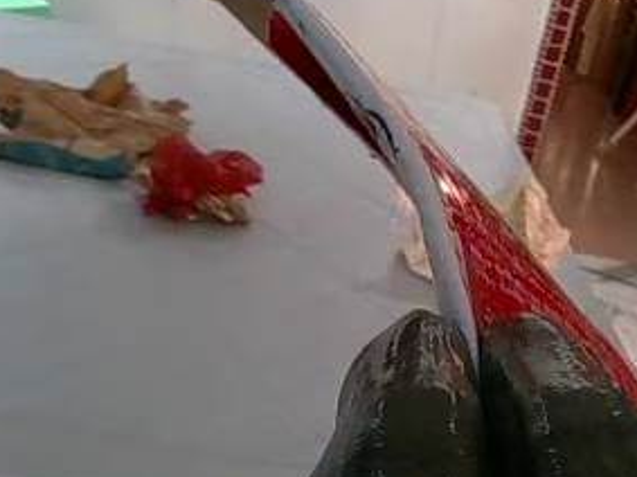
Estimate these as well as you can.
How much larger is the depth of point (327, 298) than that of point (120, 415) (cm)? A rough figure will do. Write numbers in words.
thirteen centimetres

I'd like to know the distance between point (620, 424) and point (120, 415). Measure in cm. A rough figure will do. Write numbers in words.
thirty-one centimetres

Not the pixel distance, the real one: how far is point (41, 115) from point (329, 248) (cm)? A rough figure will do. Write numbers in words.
twenty-two centimetres

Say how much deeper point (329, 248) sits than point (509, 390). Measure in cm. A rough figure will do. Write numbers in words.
forty-eight centimetres

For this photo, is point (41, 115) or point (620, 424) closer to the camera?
point (620, 424)

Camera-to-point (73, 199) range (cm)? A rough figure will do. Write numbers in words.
fifty-six centimetres

